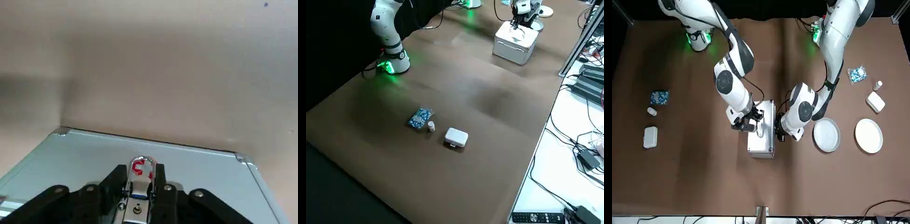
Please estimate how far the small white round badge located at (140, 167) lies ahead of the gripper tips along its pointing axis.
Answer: 0.012 m
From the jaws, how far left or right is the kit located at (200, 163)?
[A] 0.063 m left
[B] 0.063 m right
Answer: [B]
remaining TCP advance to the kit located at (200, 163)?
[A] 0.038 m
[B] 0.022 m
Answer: [A]
